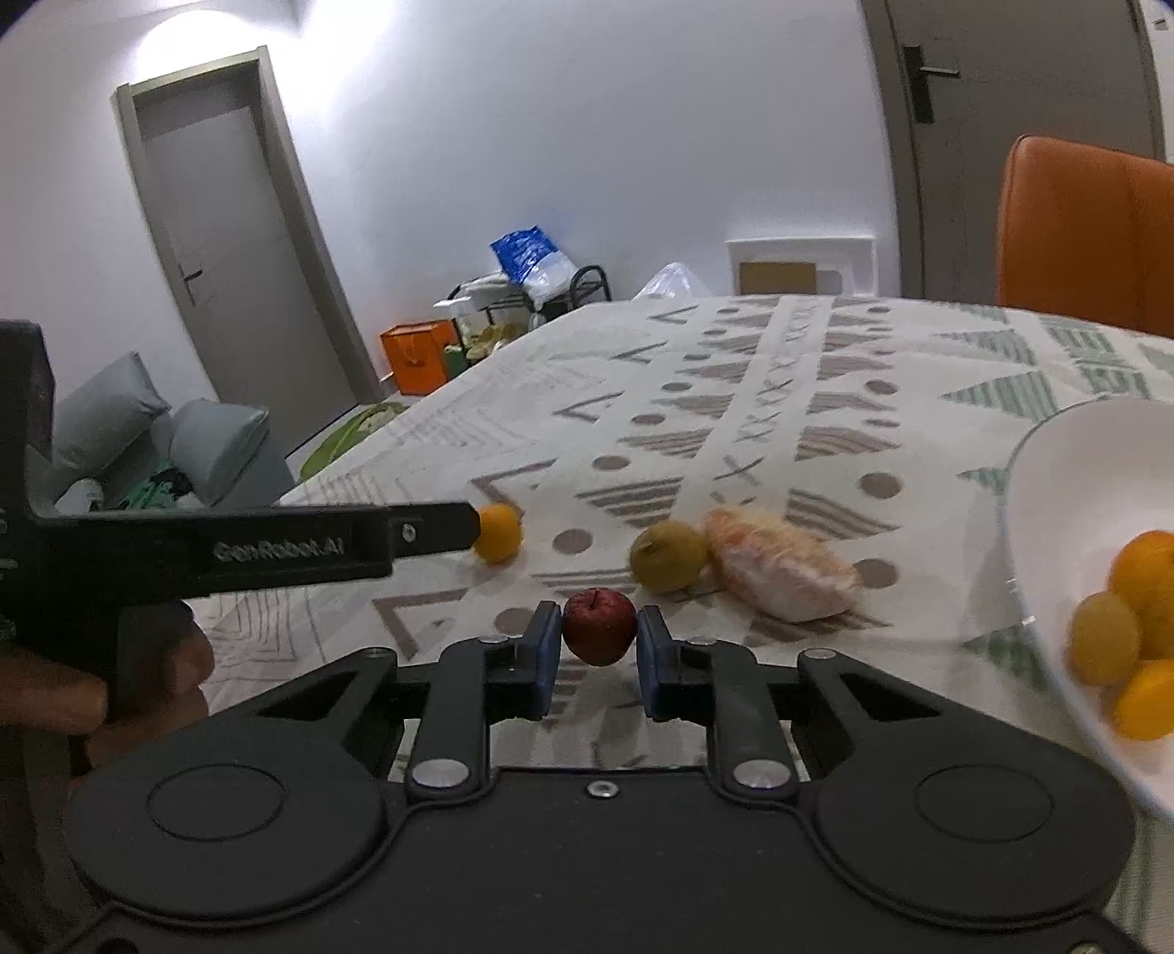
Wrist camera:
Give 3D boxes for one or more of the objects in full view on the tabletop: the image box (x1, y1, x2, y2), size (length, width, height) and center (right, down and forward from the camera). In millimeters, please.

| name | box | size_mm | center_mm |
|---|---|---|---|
| pink and white lump | [704, 506, 862, 623] | [60, 32, 19] | [65, 31, 180] |

